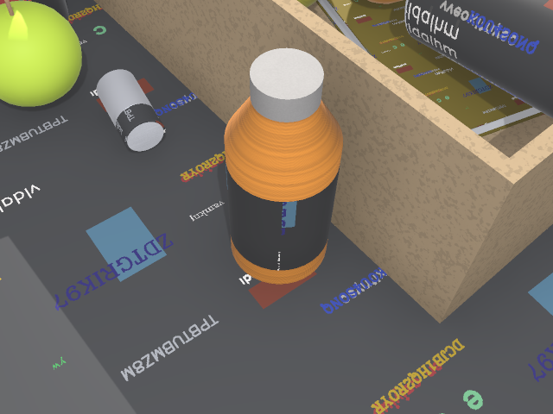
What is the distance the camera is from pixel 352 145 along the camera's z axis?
1.023 ft

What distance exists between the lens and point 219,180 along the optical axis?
1.275 feet

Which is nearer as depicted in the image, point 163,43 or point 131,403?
point 131,403

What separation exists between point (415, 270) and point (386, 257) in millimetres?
21

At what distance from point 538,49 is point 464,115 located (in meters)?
0.067

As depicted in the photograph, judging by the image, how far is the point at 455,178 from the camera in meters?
0.264

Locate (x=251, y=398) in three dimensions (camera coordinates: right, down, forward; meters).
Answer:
(-0.012, 0.093, 0.312)

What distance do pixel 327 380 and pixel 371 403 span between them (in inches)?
0.93

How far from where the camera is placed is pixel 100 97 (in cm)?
40.5

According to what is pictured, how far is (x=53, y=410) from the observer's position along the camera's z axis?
1.005ft

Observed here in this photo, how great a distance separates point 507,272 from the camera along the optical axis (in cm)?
35.6

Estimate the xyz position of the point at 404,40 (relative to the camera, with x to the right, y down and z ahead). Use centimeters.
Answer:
(8.8, -11.5, 44.2)

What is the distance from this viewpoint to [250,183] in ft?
0.928

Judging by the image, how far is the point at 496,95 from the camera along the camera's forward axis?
0.413m

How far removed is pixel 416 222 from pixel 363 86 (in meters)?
0.070

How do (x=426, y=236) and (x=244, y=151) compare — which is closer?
(x=244, y=151)

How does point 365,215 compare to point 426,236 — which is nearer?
point 426,236
